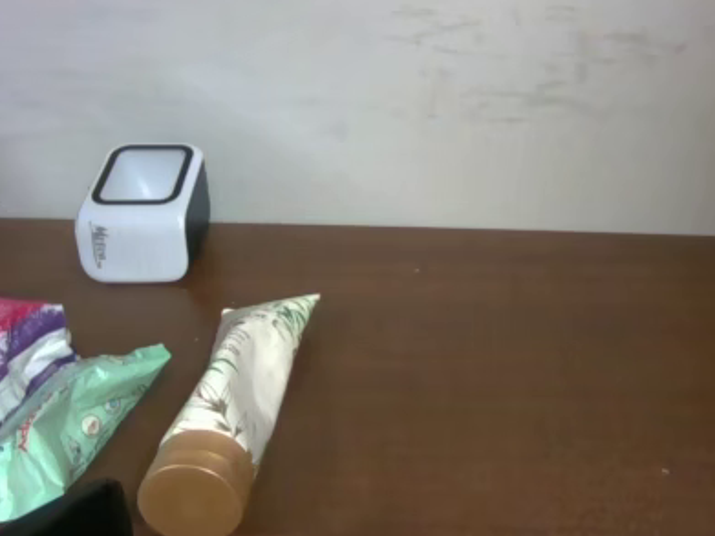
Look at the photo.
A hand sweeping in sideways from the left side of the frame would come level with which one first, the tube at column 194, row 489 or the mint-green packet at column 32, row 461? the mint-green packet
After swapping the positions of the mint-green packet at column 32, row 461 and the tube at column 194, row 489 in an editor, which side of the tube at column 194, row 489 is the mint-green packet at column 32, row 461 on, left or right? right
